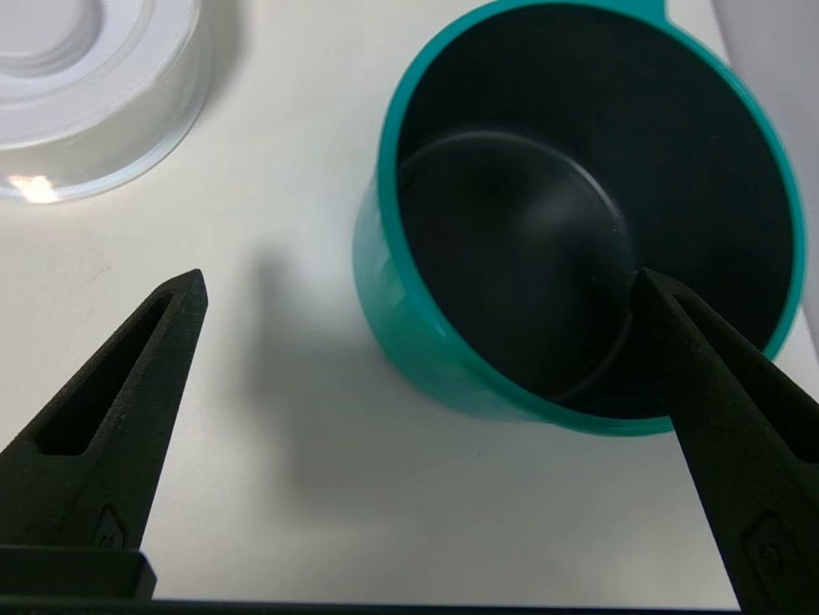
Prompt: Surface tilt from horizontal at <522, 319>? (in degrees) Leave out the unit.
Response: 2

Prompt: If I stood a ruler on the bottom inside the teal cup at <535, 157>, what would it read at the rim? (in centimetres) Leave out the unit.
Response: 6.6

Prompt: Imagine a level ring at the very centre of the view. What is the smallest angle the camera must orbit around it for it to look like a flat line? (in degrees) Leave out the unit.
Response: 70

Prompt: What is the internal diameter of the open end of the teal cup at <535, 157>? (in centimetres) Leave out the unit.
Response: 11.2

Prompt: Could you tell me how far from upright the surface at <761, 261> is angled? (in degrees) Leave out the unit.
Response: 7

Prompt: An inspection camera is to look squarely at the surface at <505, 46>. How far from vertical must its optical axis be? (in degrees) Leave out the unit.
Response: 87

